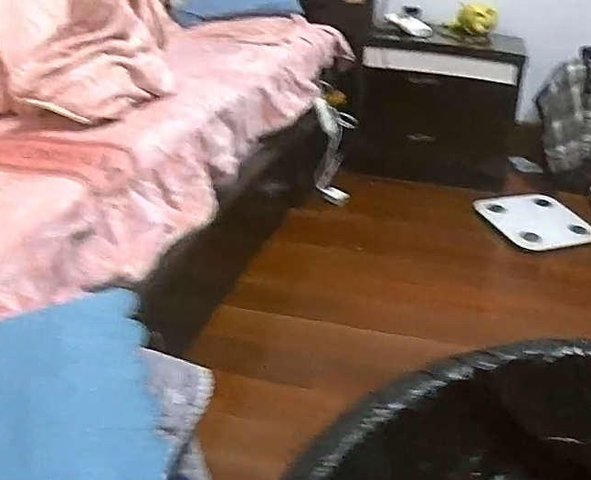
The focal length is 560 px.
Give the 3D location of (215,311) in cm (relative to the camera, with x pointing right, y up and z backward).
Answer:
(-18.0, -15.4, -124.0)

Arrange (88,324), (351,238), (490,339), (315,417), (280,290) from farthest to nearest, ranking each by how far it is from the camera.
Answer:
1. (351,238)
2. (280,290)
3. (490,339)
4. (315,417)
5. (88,324)

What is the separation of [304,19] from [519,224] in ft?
3.283

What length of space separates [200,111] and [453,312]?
70.4 centimetres

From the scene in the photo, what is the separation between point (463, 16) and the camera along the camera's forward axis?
1767 mm

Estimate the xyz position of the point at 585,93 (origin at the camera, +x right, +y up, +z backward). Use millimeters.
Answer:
(880, 496, -1568)

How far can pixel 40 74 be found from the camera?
0.928 metres

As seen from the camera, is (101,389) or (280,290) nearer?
(101,389)

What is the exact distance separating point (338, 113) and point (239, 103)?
512 mm

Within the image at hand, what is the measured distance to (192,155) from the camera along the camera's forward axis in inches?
41.96

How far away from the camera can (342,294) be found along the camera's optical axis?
1.291 meters

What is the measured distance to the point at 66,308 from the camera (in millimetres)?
403

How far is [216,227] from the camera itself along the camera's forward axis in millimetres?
1155

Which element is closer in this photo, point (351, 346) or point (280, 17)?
point (351, 346)

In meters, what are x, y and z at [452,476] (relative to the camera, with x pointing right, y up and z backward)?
(0.089, -0.136, -0.295)

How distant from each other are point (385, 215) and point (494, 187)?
40.9cm

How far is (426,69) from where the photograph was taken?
1.631m

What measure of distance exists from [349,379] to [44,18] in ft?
3.225

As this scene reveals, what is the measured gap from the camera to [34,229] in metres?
0.707

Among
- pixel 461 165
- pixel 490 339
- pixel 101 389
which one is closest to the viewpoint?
pixel 101 389

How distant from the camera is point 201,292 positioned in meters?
1.139

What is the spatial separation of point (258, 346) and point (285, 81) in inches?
28.59

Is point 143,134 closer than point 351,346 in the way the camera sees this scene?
Yes
